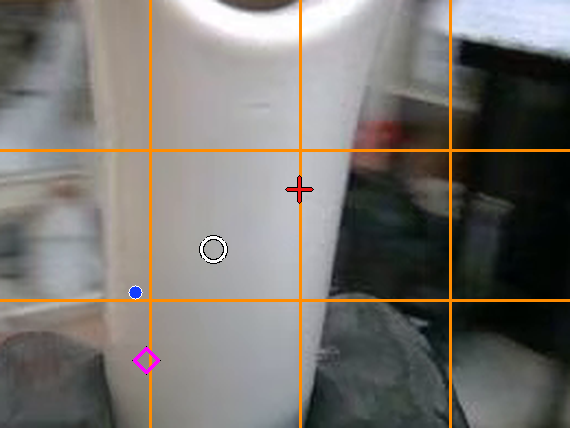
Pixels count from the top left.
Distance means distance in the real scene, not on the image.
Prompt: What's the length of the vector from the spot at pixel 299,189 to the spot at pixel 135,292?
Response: 1.7cm.

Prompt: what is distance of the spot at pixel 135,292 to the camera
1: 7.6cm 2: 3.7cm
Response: 1: 7.6cm

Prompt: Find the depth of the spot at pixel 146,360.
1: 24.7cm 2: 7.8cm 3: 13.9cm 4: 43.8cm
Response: 2: 7.8cm

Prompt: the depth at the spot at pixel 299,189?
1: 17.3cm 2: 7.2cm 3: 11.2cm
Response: 2: 7.2cm

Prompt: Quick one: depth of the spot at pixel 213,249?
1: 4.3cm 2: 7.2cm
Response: 2: 7.2cm

